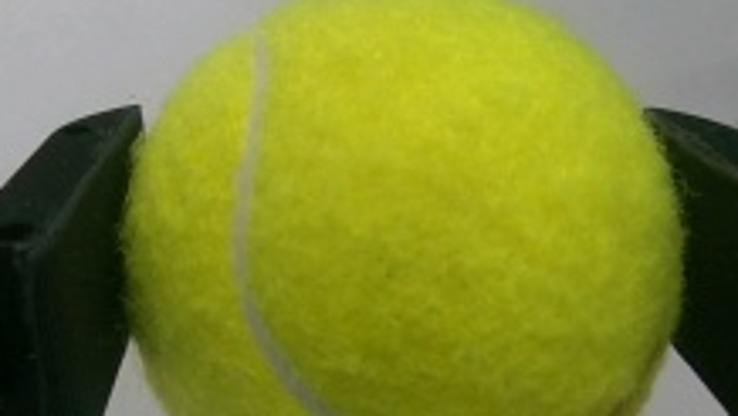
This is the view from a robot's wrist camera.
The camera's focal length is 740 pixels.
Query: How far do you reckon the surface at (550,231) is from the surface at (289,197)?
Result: 22 mm.
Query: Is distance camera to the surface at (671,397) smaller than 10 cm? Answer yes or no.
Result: No.
